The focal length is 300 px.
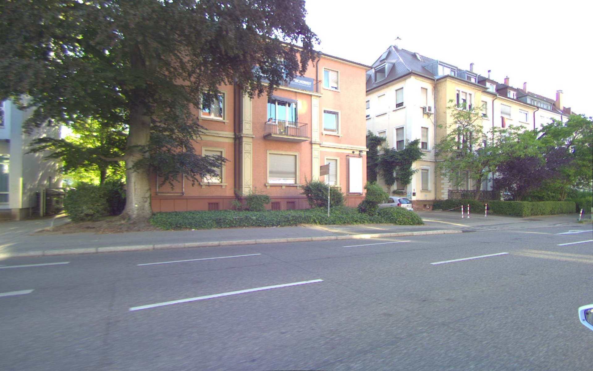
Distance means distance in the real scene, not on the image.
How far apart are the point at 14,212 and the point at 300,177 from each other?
15.5 meters

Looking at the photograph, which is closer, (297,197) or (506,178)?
(297,197)

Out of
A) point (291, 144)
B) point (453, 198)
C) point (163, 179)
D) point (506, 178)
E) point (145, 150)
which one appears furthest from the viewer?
point (453, 198)

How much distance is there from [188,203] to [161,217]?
14.9 feet

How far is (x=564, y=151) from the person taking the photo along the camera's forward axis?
25749 mm

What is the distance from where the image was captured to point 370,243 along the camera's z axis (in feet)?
30.8

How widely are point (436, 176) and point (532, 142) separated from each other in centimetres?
778

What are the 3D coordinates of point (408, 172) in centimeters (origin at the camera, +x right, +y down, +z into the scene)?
(978, -128, 2717)

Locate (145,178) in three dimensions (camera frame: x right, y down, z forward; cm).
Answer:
(-667, -37, 1328)

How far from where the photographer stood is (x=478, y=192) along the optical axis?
28.4 metres

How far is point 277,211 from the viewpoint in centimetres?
1521

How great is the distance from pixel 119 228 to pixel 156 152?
10.4 feet

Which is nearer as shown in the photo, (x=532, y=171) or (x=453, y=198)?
(x=532, y=171)

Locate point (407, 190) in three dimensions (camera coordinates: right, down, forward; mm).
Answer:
(9754, 224, 27236)

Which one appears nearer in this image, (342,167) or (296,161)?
(296,161)

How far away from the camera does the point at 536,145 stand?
26.4 meters

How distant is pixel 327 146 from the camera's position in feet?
73.8

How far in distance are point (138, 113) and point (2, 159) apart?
1069cm

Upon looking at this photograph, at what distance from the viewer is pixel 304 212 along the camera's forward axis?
1514 cm

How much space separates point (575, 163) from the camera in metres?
25.6

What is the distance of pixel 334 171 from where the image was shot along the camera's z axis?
2298 cm

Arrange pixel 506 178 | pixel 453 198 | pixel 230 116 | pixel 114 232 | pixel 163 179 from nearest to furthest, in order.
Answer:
pixel 114 232 < pixel 163 179 < pixel 230 116 < pixel 506 178 < pixel 453 198

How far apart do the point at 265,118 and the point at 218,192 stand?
17.4 feet
